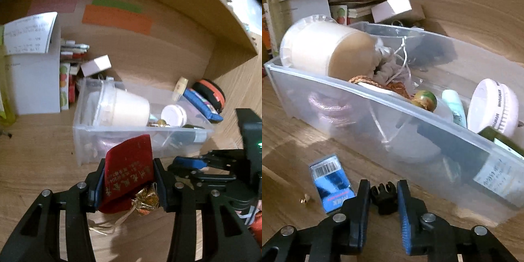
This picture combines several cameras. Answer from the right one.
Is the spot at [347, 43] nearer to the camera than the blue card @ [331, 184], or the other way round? The spot at [347, 43].
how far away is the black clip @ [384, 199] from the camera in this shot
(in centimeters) ~10.9 centimeters.
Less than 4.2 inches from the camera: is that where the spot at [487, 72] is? No.
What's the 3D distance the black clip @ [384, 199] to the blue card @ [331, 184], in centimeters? ~4.6 centimeters.
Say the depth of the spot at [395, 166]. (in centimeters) ~13.1 centimeters.
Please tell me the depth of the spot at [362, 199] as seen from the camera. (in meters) ~0.088 meters.
